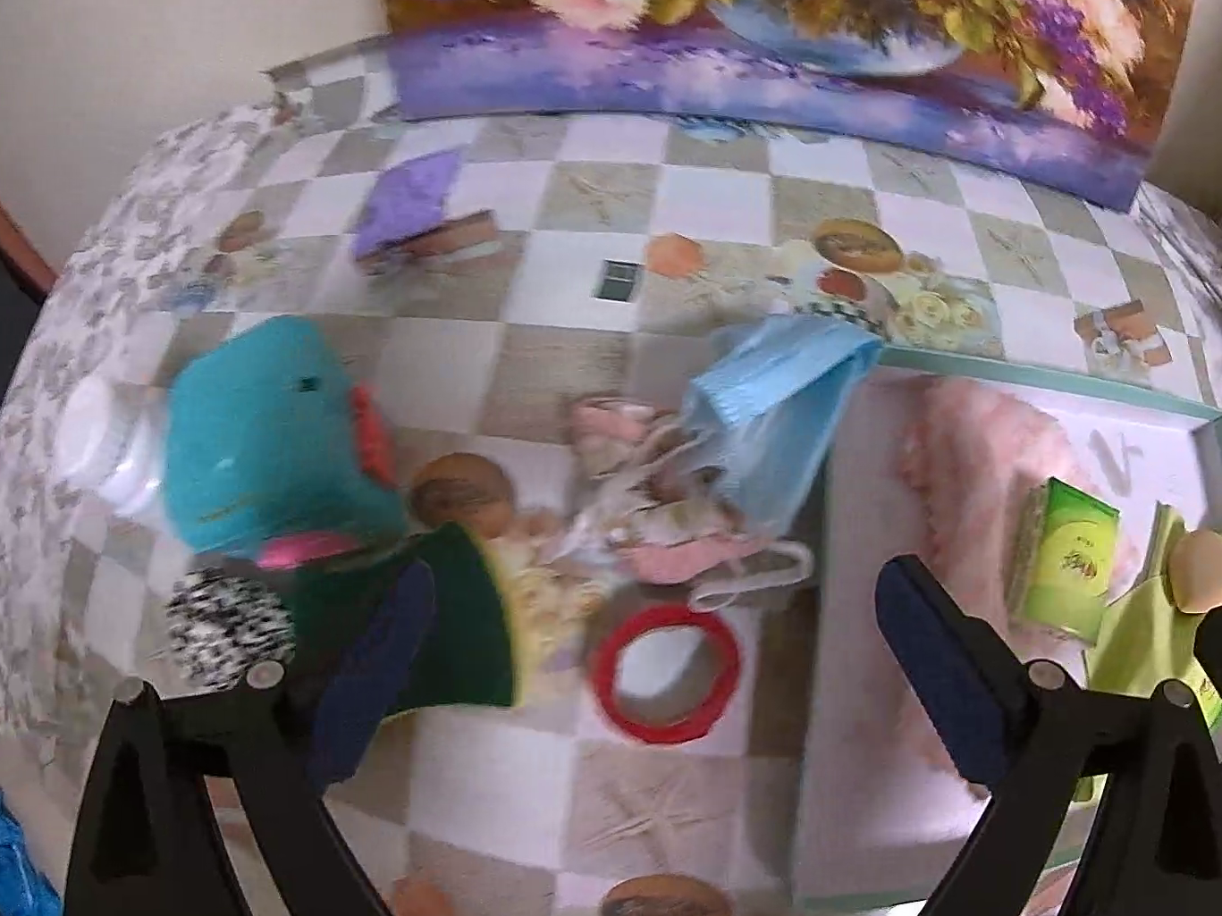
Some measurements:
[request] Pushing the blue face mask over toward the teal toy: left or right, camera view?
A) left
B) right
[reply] A) left
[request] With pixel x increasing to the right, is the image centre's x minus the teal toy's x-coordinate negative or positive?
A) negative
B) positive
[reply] B) positive
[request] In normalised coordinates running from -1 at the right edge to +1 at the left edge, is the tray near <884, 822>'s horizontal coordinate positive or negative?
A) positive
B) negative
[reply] B) negative
